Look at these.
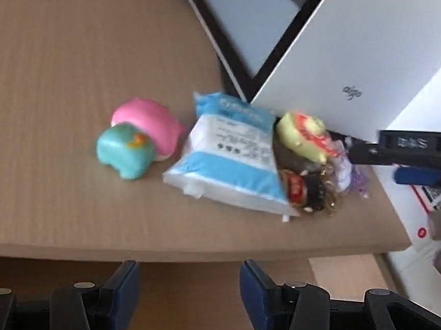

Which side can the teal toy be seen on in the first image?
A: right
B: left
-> B
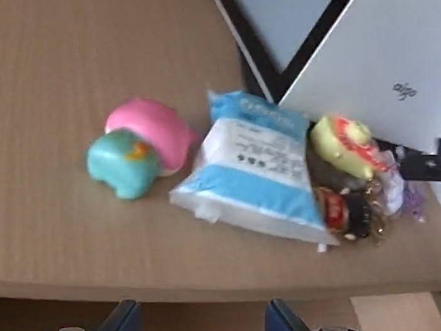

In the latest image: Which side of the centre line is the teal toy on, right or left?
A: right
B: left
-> B
